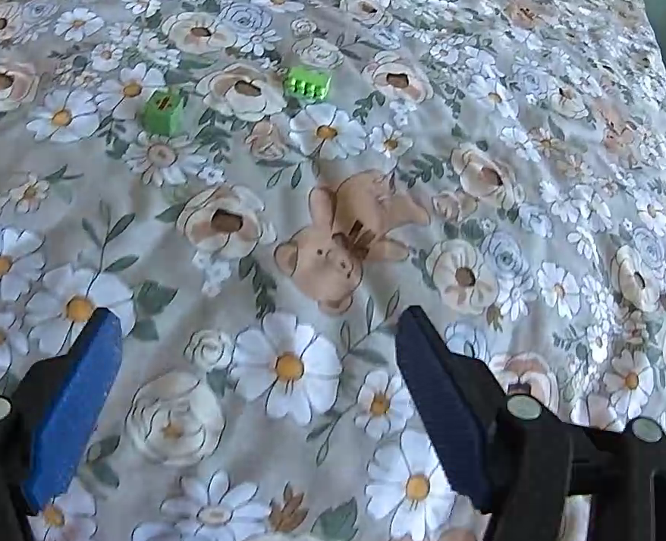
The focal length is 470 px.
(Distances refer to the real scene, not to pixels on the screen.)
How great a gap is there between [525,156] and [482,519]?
0.408m

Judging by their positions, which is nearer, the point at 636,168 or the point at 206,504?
the point at 206,504

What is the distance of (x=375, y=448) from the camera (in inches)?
12.36

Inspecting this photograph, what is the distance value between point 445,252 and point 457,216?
0.048 metres

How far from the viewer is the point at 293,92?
1.572 ft

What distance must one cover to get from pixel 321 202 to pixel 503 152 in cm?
25.3

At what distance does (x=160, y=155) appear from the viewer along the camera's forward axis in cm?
39.0

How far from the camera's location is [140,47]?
0.445 metres

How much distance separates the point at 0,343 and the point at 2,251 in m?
0.080

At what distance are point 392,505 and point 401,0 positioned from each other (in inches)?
26.72

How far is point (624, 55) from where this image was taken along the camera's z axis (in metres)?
0.828

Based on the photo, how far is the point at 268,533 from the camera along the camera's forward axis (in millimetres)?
266

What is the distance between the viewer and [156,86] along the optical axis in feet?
1.403

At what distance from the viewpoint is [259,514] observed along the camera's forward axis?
0.270 meters

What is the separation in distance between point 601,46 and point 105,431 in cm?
108.7

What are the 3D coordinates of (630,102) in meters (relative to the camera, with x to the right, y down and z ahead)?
(0.581, -0.282, 0.710)

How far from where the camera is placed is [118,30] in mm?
448

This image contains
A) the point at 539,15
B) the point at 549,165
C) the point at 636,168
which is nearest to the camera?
the point at 549,165

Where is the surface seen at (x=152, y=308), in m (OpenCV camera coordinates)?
(-0.129, 0.030, 0.319)

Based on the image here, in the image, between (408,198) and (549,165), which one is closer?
(408,198)

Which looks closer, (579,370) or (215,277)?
(215,277)

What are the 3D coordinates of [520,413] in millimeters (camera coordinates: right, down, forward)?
(37, 28, 82)

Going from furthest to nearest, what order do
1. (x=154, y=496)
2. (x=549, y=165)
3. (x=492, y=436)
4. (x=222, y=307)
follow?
(x=549, y=165)
(x=222, y=307)
(x=154, y=496)
(x=492, y=436)
